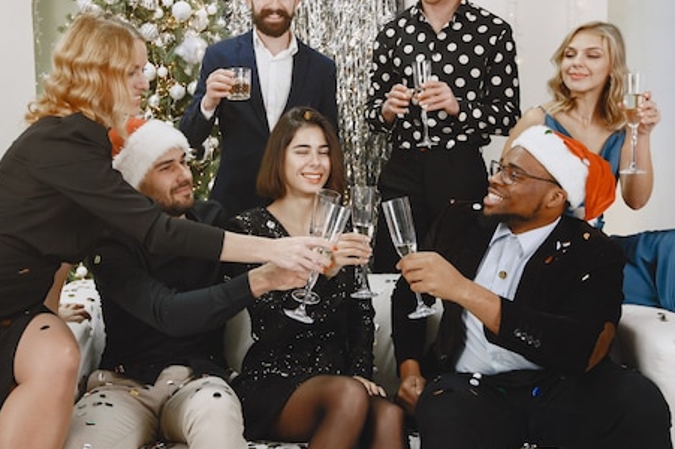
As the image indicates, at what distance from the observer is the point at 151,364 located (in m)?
2.35

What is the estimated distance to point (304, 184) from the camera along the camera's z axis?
252 centimetres

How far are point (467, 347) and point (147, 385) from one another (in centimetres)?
93

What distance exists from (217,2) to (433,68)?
1705mm

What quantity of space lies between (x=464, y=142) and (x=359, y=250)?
1.32 m

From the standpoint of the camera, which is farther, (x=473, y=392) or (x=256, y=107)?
(x=256, y=107)

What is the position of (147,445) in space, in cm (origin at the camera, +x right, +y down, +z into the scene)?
(-52, 60, 218)

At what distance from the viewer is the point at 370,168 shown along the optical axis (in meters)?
4.53

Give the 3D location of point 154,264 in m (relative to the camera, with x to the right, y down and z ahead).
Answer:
(-0.55, 0.12, 2.38)

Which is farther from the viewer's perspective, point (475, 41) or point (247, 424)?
point (475, 41)

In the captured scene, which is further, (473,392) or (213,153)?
(213,153)

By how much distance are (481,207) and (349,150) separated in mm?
2161

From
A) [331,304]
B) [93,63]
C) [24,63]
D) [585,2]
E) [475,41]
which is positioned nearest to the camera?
[93,63]

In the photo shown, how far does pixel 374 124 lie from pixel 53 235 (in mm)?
1699

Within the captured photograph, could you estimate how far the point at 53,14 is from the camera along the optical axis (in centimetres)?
561

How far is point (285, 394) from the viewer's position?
87.2 inches

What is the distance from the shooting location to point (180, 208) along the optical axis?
244cm

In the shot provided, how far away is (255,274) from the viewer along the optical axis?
82.7 inches

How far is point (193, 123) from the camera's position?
10.2ft

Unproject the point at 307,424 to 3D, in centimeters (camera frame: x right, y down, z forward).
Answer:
(-8, 54, 217)

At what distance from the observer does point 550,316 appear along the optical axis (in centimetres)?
207

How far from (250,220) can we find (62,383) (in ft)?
2.82

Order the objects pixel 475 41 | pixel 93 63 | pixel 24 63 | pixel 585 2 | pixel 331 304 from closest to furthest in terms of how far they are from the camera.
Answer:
1. pixel 93 63
2. pixel 331 304
3. pixel 475 41
4. pixel 585 2
5. pixel 24 63
